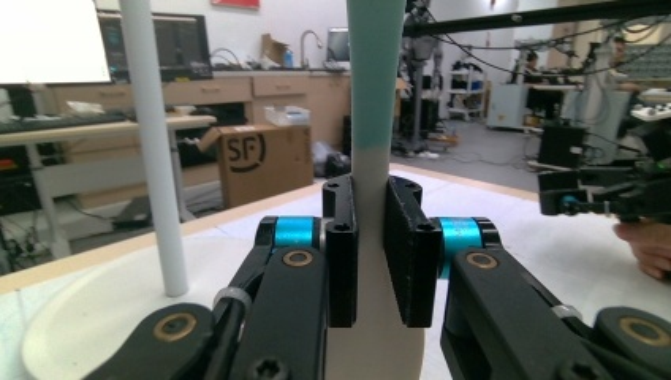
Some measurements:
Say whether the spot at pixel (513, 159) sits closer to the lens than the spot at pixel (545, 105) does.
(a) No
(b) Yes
b
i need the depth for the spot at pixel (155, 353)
0.05 meters
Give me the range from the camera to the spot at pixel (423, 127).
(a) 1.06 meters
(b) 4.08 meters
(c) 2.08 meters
b
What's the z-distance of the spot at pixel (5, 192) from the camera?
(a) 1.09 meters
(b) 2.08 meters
b
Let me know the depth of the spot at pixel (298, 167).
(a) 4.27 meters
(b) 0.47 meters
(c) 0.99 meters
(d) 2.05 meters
d
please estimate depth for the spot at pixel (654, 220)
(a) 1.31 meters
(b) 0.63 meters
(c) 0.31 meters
c
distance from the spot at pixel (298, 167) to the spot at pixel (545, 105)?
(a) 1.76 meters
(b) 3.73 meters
b
